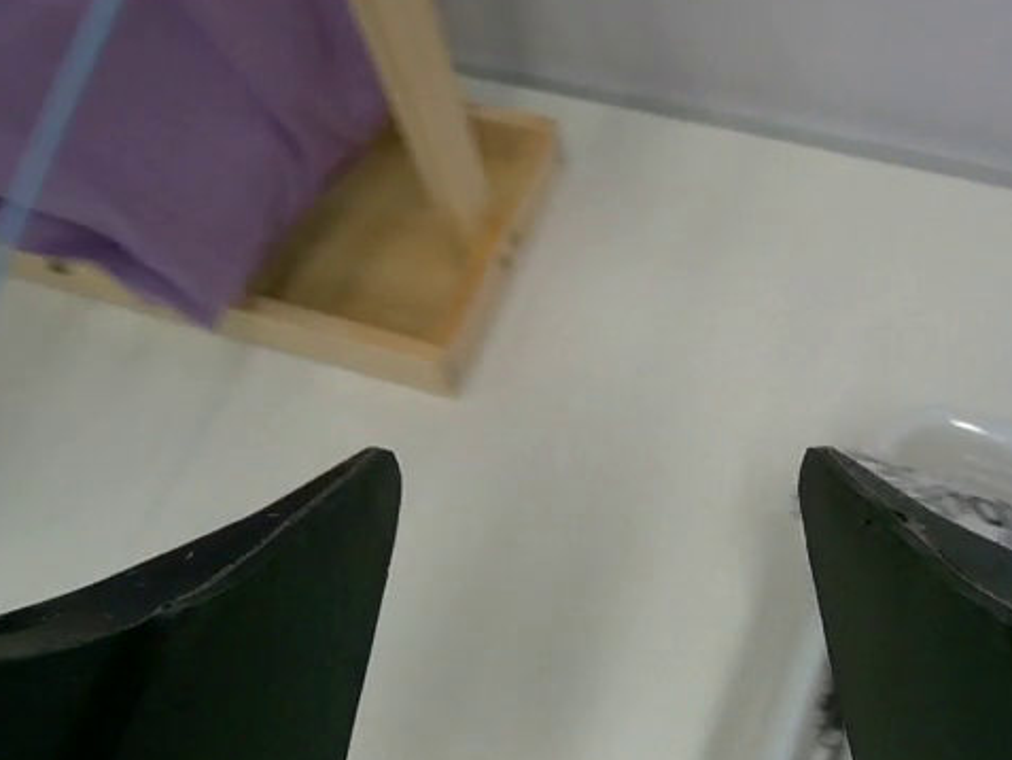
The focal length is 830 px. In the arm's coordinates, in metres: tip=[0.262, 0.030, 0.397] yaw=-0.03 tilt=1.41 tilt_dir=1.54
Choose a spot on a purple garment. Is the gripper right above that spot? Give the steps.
Purple garment: pixel (234, 94)
Spot straight below the gripper: (605, 727)
Offset right in the picture ~ -0.212 m
Offset up in the picture ~ 0.307 m
Picture right, in the arm's axes = (cos(yaw), sin(yaw)) = (cos(-0.03), sin(-0.03)) = (1.000, -0.030)
Picture up, in the arm's axes = (-sin(yaw), cos(yaw)) = (0.030, 1.000)
Move = offset right * picture right + offset up * picture up = -0.212 * (1.000, -0.030) + 0.307 * (0.030, 1.000) = (-0.203, 0.313) m
New position = tip + move = (0.262, 0.030) + (-0.203, 0.313) = (0.059, 0.343) m
Distance to move = sqrt((-0.203)**2 + 0.313**2) = 0.373 m
Lined up (within 0.02 m)? 0.373 >= 0.02, so no
